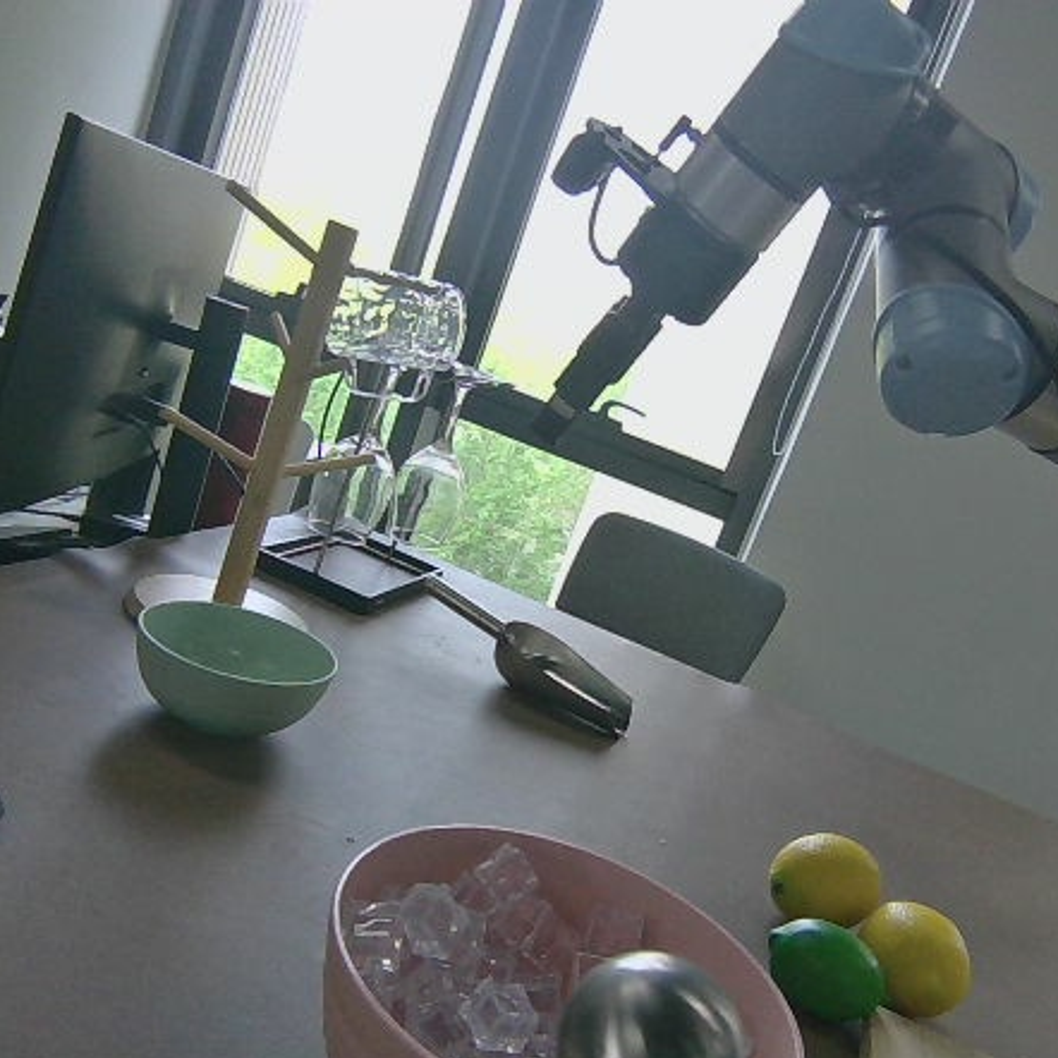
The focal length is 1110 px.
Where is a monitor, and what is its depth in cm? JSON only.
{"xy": [132, 238], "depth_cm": 96.2}
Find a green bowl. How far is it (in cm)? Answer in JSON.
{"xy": [219, 676], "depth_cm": 68.8}
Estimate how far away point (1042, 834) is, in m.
1.197
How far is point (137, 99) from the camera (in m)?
2.704
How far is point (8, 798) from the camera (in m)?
0.587
